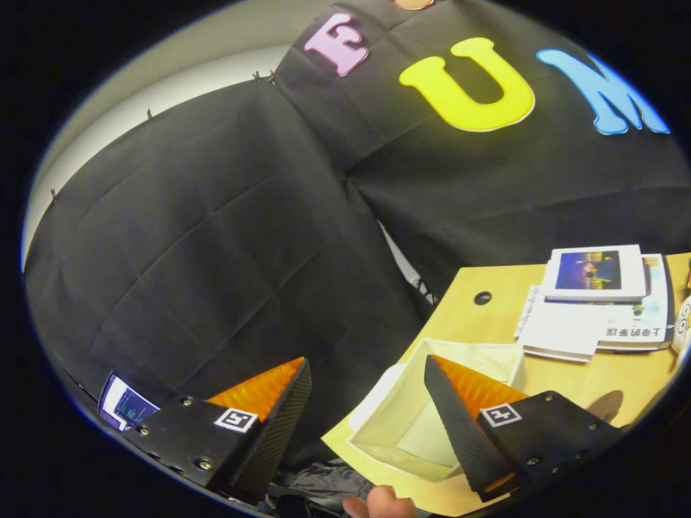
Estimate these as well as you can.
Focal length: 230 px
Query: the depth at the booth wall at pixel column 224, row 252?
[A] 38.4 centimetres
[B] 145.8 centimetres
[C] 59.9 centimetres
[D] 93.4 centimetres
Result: [C]
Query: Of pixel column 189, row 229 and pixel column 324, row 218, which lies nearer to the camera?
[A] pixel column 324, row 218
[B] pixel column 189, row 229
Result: [B]
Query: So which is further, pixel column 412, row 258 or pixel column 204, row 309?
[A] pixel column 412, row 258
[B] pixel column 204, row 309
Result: [A]
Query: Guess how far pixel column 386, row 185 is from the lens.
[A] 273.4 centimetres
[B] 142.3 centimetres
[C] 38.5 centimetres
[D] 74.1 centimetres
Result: [D]
